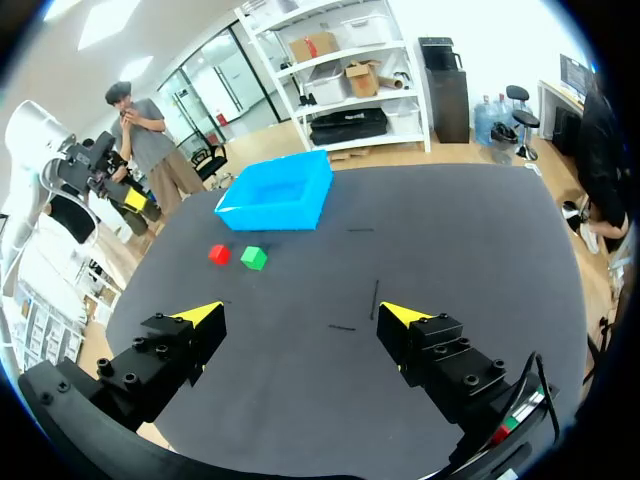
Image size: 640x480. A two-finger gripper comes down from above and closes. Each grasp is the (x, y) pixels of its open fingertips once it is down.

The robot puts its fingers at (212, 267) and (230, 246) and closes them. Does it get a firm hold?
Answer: Yes

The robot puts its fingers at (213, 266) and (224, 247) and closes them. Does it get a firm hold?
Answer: Yes

